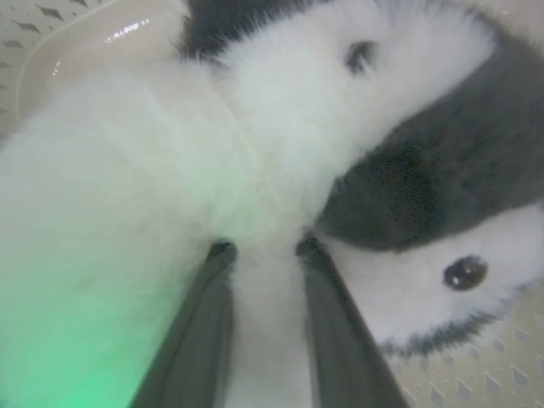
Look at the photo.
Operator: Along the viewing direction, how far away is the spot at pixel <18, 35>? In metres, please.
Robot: 0.119 m
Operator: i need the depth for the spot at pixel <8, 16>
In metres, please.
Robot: 0.110 m
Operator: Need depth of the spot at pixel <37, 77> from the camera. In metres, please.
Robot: 0.133 m
